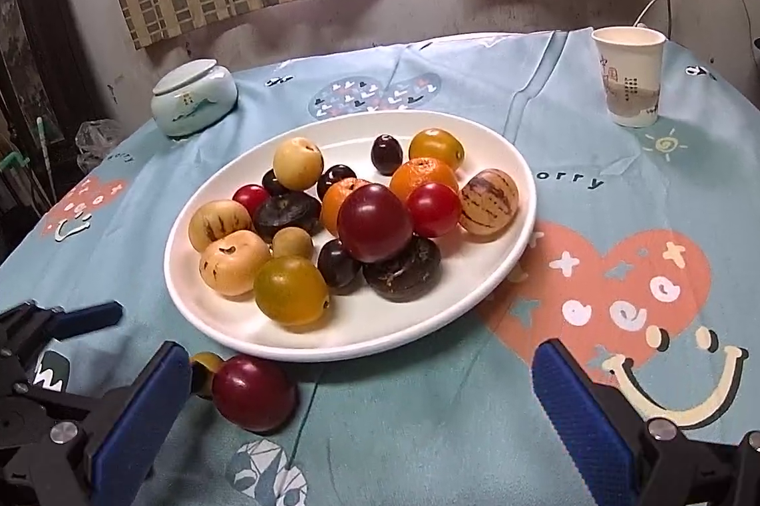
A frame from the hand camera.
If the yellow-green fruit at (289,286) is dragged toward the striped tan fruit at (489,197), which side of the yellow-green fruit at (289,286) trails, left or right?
Left
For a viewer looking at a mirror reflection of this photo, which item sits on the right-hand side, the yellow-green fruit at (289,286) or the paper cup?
The yellow-green fruit
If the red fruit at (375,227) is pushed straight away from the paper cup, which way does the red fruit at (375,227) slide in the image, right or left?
Left
